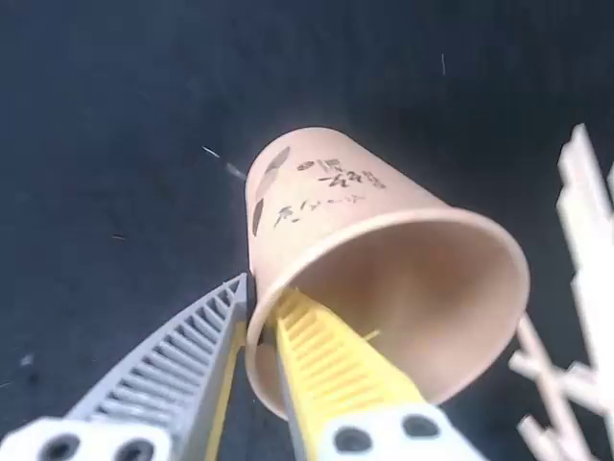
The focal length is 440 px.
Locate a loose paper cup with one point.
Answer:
(354, 221)

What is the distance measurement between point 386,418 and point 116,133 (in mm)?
250

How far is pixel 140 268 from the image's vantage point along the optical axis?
11.16 inches

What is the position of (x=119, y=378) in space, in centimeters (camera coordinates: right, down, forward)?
(-3.5, 3.1, 8.8)

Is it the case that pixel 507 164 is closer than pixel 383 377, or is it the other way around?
pixel 383 377

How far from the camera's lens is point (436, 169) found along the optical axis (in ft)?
0.779

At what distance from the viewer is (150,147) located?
277 mm

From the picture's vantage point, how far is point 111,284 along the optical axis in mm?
290

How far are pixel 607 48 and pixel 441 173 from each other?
10.1 centimetres

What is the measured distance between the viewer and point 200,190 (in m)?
0.274

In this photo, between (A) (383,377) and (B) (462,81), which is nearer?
(A) (383,377)

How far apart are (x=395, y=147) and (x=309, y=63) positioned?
0.237ft

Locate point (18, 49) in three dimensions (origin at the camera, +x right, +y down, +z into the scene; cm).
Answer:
(-16.4, -10.3, 25.7)

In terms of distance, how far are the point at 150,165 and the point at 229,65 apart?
0.264 feet

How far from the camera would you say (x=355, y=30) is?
25.3 cm

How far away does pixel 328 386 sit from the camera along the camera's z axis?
9.0cm

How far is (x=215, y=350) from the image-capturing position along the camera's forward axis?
0.098m
